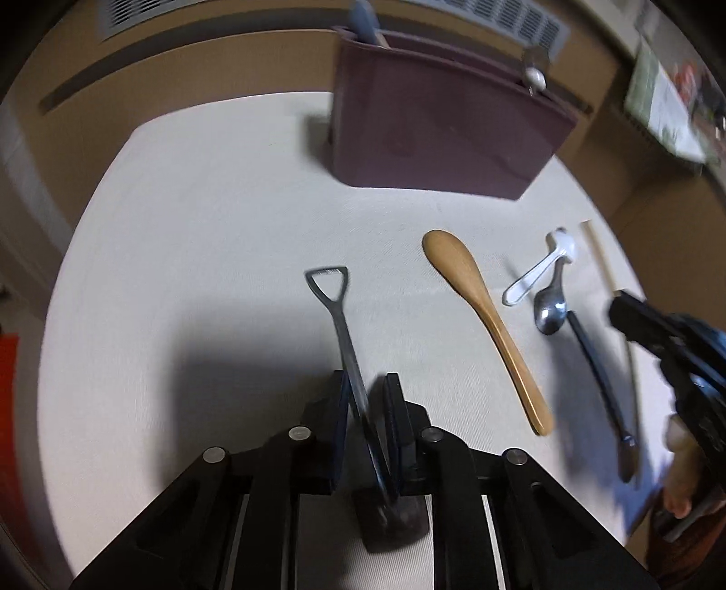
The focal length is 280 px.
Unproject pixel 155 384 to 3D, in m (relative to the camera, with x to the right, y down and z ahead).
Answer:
(-0.104, 0.039, 0.108)

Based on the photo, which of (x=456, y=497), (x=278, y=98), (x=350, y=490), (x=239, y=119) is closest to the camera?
(x=456, y=497)

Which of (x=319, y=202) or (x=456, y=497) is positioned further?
(x=319, y=202)

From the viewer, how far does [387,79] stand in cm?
11.4

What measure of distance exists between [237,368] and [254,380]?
1.0 centimetres

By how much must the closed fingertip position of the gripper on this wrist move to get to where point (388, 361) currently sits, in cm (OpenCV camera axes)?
(1.3, -0.8, 0.4)

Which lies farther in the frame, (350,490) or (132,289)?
(132,289)

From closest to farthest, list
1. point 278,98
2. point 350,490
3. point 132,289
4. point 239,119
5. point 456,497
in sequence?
point 456,497
point 350,490
point 132,289
point 239,119
point 278,98

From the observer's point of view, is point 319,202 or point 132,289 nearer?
point 132,289

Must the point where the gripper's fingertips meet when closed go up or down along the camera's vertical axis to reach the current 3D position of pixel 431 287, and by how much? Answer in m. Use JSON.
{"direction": "up", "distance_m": 0.046}

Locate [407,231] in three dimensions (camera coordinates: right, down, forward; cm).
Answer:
(2.8, -4.9, 17.5)

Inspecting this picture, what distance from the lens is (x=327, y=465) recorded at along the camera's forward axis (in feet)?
0.221

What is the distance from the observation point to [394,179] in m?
0.186

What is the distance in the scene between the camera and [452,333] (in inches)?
5.80

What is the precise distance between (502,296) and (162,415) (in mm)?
206

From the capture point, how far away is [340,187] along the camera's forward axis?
18.5 centimetres

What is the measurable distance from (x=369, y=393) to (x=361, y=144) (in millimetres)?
146

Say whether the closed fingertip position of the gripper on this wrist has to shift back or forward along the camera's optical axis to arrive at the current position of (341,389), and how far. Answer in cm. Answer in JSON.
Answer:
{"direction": "back", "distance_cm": 2.4}

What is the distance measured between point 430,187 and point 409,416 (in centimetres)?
17.2

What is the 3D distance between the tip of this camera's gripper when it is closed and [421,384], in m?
0.029

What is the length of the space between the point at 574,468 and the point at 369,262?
190 mm

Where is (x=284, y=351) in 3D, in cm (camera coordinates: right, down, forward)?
(-3.8, 2.1, 12.8)

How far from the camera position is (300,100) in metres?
0.245

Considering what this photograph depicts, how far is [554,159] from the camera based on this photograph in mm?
315

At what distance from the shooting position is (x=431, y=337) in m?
0.144

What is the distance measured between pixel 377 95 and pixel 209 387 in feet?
0.576

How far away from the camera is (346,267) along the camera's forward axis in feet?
0.508
